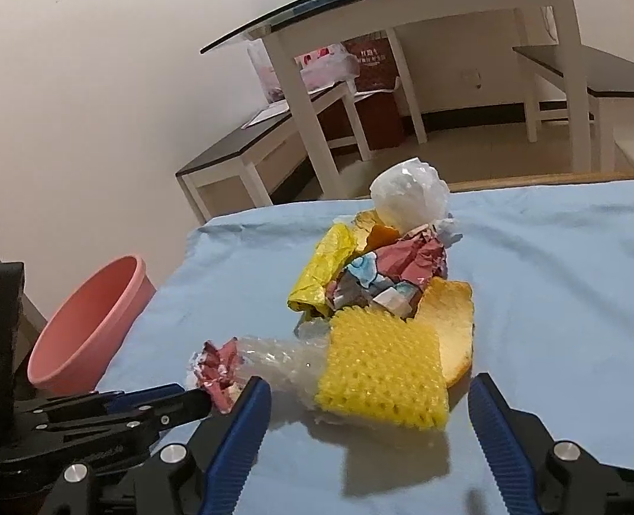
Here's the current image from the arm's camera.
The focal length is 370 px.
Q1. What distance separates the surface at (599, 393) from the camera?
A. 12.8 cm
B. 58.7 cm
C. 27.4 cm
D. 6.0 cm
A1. A.

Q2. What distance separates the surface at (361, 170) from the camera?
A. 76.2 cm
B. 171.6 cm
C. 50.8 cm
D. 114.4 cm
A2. B.

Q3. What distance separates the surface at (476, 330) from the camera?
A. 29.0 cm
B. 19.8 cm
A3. B.

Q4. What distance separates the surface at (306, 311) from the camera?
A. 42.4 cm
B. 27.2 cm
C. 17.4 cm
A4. B.

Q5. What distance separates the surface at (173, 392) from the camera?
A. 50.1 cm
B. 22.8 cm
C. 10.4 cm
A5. B.

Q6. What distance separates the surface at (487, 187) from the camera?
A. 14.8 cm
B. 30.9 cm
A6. B.

